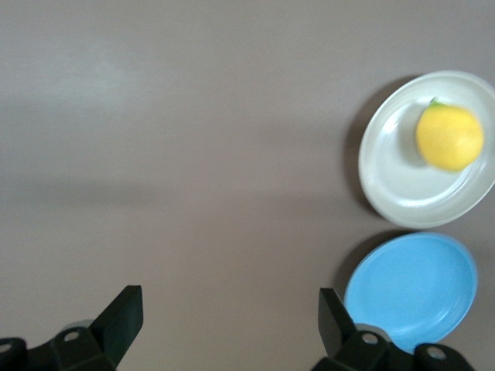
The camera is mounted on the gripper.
Depth aside, aligning with the lemon needs a move of 235 millimetres right and 111 millimetres up.
To reach the blue plate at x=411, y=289, the hand has to go right.
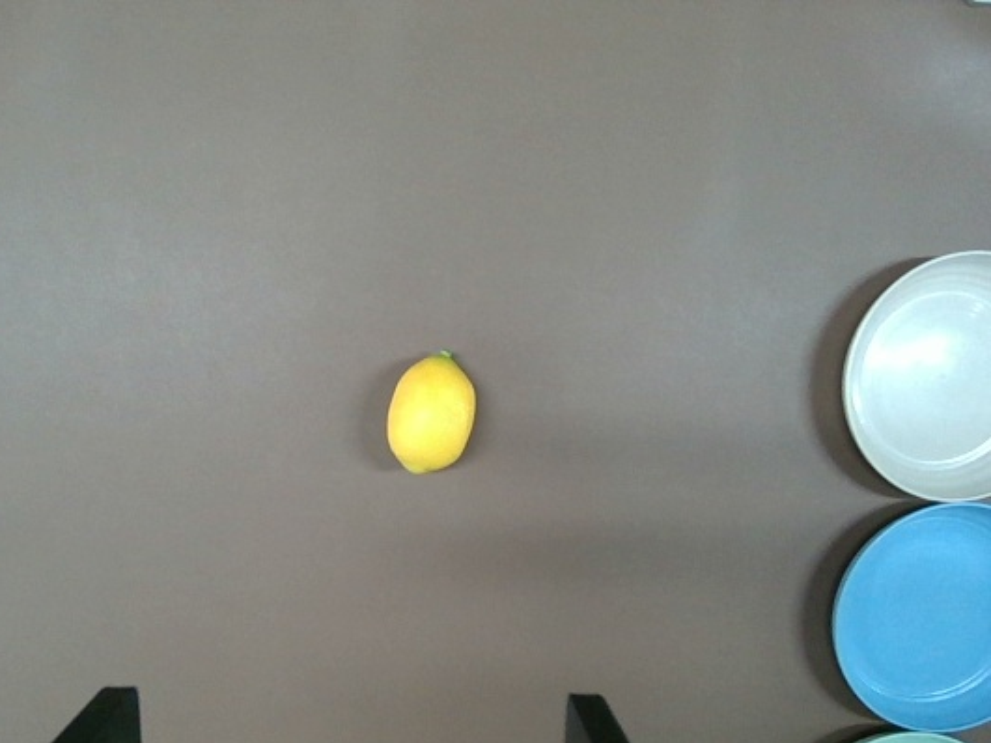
Depth aside, aligning with the lemon needs a move of 34 millimetres right and 67 millimetres up.
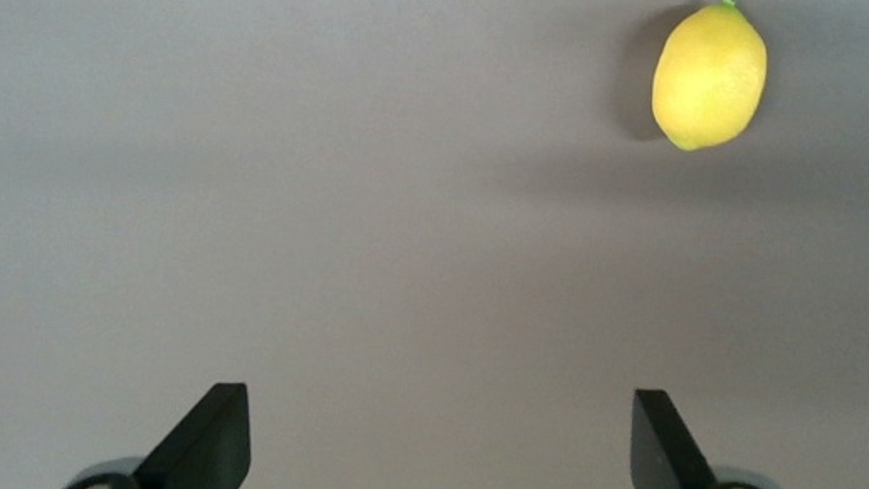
Depth aside, aligning with the lemon needs a move of 140 millimetres right and 105 millimetres up.
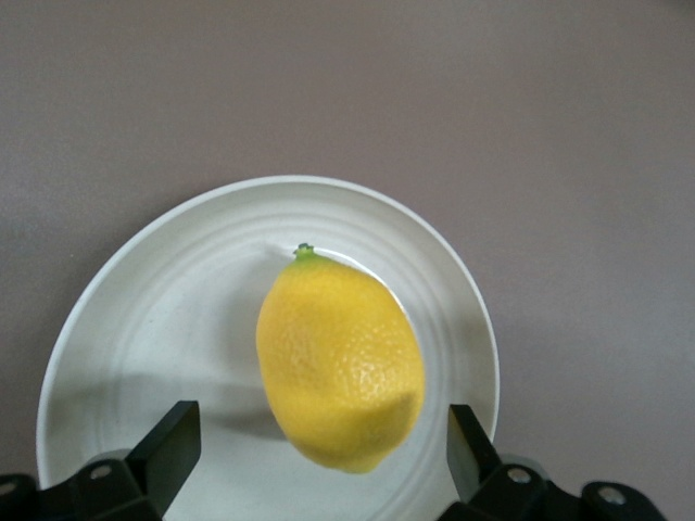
Depth aside, aligning with the lemon needs a move of 6 millimetres right and 37 millimetres up.
